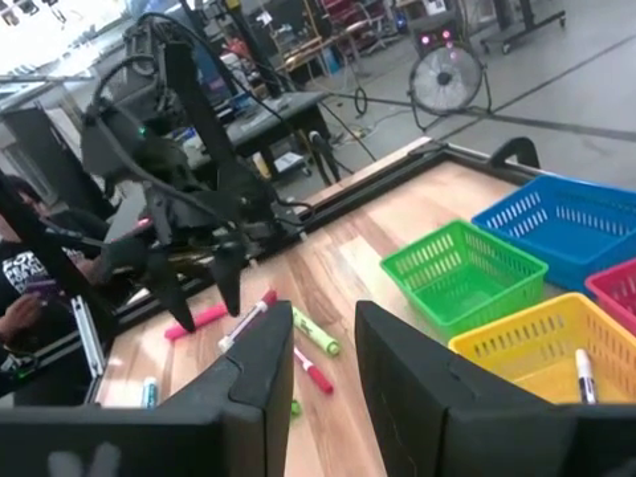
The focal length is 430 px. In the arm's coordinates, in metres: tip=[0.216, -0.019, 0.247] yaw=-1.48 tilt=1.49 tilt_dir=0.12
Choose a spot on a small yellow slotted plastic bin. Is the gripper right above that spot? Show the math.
Small yellow slotted plastic bin: at (524, 346)
Where the gripper would land: below the picture
Offset right in the picture: about 0.111 m
Offset up in the picture: about 0.199 m
Picture right, in the arm's axes = (cos(yaw), sin(yaw)) = (cos(-1.48), sin(-1.48)) = (0.091, -0.996)
Picture up, in the arm's axes = (-sin(yaw), cos(yaw)) = (0.996, 0.091)
Move = offset right * picture right + offset up * picture up = 0.111 * (0.091, -0.996) + 0.199 * (0.996, 0.091) = (0.208, -0.092) m
New position = tip + move = (0.216, -0.019) + (0.208, -0.092) = (0.424, -0.111) m
Distance to move = sqrt(0.208^2 + (-0.092)^2) = 0.227 m
Lined up (within 0.02 m)? 0.227 >= 0.02, so no
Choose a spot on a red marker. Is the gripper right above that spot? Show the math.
Red marker: at (309, 366)
Where the gripper would land: below the picture
Offset right in the picture: about -0.090 m
Offset up in the picture: about 0.293 m
Picture right, in the arm's axes = (cos(yaw), sin(yaw)) = (cos(-1.48), sin(-1.48)) = (0.091, -0.996)
Picture up, in the arm's axes = (-sin(yaw), cos(yaw)) = (0.996, 0.091)
Move = offset right * picture right + offset up * picture up = -0.090 * (0.091, -0.996) + 0.293 * (0.996, 0.091) = (0.284, 0.116) m
New position = tip + move = (0.216, -0.019) + (0.284, 0.116) = (0.500, 0.097) m
Distance to move = sqrt(0.284^2 + 0.116^2) = 0.307 m
Lined up (within 0.02 m)? 0.307 >= 0.02, so no
